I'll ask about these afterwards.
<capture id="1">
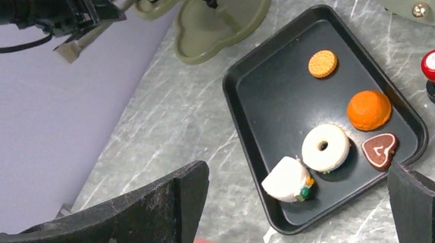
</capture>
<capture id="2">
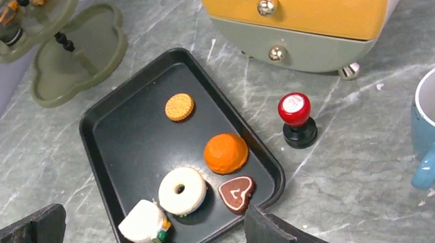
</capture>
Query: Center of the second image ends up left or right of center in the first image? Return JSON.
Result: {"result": "right"}
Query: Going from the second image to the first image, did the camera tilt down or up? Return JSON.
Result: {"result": "down"}
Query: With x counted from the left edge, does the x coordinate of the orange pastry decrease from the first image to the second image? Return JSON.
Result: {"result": "yes"}
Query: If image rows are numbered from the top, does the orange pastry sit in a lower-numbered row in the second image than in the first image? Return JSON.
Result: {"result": "no"}
